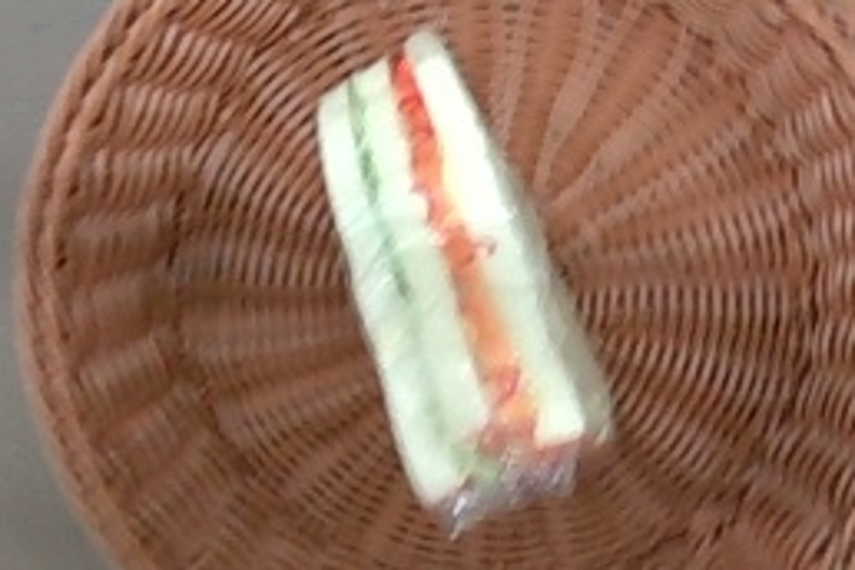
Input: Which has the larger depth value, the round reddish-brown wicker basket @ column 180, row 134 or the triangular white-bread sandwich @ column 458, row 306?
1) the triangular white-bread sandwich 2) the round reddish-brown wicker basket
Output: 2)
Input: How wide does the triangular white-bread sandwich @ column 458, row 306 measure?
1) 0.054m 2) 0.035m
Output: 1)
